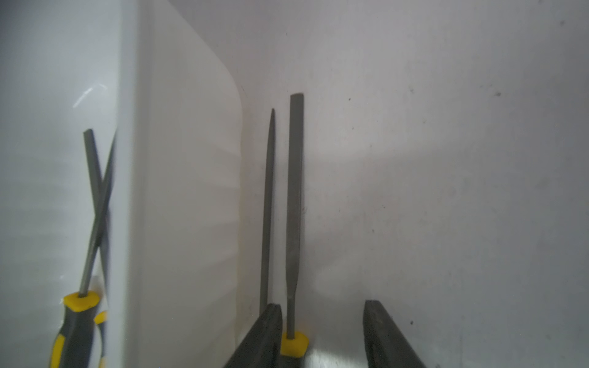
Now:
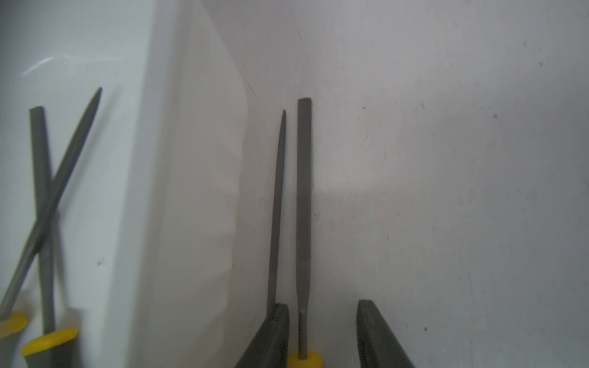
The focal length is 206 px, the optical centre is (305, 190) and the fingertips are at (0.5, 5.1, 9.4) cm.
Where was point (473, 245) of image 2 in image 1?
[465, 239]
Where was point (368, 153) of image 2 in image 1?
[354, 146]
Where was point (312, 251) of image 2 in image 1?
[300, 242]
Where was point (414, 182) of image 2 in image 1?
[401, 173]
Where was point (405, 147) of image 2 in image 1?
[392, 137]
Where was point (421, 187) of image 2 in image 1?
[409, 178]
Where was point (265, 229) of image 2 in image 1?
[260, 222]
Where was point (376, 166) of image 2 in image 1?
[362, 158]
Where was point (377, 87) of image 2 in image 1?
[364, 76]
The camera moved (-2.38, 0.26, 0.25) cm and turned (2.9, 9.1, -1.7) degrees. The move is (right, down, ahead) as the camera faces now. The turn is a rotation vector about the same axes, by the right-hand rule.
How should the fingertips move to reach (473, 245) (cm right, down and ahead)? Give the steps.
In image 1: (465, 239)
Lens distortion: small
With the camera's turn undone = (465, 239) rotated by (-2.9, -9.1, 1.7) degrees = (418, 249)
Shift in x = 418 - 473 = -55 px
Pixels from centre = 418 - 305 = 113 px
Depth = (focal length * move right - pixels from centre * move ahead) / shift = (206 * (-2.38) - 113 * 0.25) / (-55) = (-490.28 - 28.25) / (-55) = -518.53 / (-55) = 9.4 cm
Right of the camera ≈ 7.6 cm
Down from the camera ≈ 2.3 cm
From the fingertips = (right, down, depth) - fingertips = (7.6, 2.3, 9.4) - (0.5, 5.1, 9.4) = (7.1, -2.8, 0.0) cm
Between the fingers? no
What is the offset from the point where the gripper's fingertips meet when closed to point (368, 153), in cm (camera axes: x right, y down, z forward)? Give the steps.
In image 1: (354, 146)
Lens distortion: small
With the camera's turn undone = (354, 146) rotated by (-2.9, -9.1, 1.7) degrees = (321, 159)
Shift in x = 321 - 368 = -47 px
Pixels from centre = 321 - 305 = 16 px
Depth = (focal length * move right - pixels from centre * move ahead) / shift = (206 * (-2.38) - 16 * 0.25) / (-47) = (-490.28 - 4) / (-47) = -494.28 / (-47) = 10.5 cm
Right of the camera = (x - centre x) * depth / focal length = (368 - 305) * 10.5 / 206 = 3.2 cm
Down from the camera = (y - centre y) * depth / focal length = (153 - 190) * 10.5 / 206 = -1.9 cm
From the fingertips = (right, down, depth) - fingertips = (3.2, -1.9, 10.5) - (0.5, 5.1, 9.4) = (2.7, -7.0, 1.1) cm
Between the fingers? no
